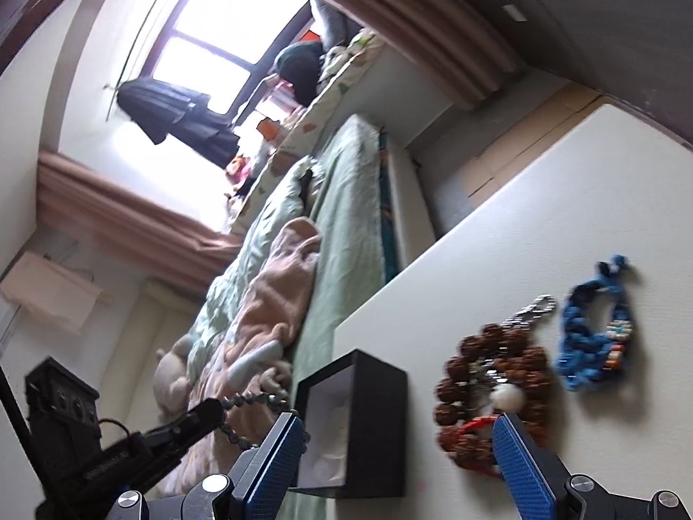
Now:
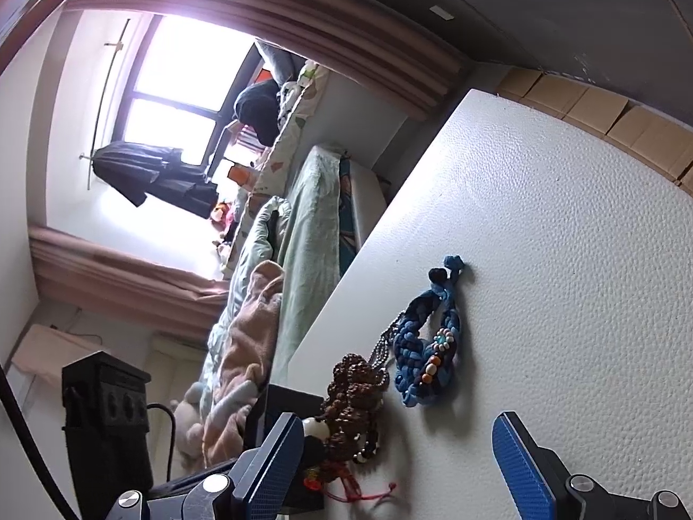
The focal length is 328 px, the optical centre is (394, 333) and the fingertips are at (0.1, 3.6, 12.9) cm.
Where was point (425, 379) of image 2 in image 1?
[612, 365]
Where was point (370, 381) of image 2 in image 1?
[523, 360]
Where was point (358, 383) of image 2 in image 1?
[507, 360]
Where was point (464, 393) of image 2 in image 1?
[633, 382]
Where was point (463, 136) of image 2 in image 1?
[606, 145]
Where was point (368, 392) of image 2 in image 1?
[524, 370]
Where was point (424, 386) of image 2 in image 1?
[609, 372]
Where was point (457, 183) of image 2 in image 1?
[605, 186]
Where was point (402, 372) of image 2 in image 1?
[572, 355]
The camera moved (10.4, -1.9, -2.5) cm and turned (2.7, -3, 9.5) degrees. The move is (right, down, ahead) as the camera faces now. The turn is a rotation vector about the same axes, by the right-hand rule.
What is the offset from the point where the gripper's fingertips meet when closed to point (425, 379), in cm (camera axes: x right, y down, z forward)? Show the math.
Match in image 1: (612, 365)
Lens distortion: too large to triangulate
Estimated depth ≈ 16.1 cm
Right of the camera = (x - centre x) × depth / focal length = (425 - 394) × 16.1 / 328 = 1.5 cm
Down from the camera = (y - centre y) × depth / focal length = (379 - 333) × 16.1 / 328 = 2.3 cm
From the fingertips = (right, down, depth) - fingertips = (1.5, 2.3, 16.1) - (0.1, 3.6, 12.9) = (1.4, -1.3, 3.2) cm
If I closed now, would that point be between the fingertips? no
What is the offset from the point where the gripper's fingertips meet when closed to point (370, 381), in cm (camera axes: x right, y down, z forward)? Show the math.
Match in image 1: (523, 360)
Lens distortion: small
Without the rotation = (523, 360) rotated by (-2.7, 3, -9.5) degrees = (548, 353)
Parallax in x = 548 - 370 = 178 px
Pixels from centre = 548 - 394 = 154 px
Depth = (focal length × move right - pixels from centre × move ahead) / parallax = (328 × 10.4 - 154 × (-2.5)) / 178 = (3411.2 - (-385)) / 178 = 3796.2 / 178 = 21.3 cm
Right of the camera = (x - centre x) × depth / focal length = (370 - 394) × 21.3 / 328 = -1.6 cm
Down from the camera = (y - centre y) × depth / focal length = (381 - 333) × 21.3 / 328 = 3.1 cm
From the fingertips = (right, down, depth) - fingertips = (-1.6, 3.1, 21.3) - (0.1, 3.6, 12.9) = (-1.7, -0.5, 8.4) cm
If I closed now, would that point be between the fingertips? no
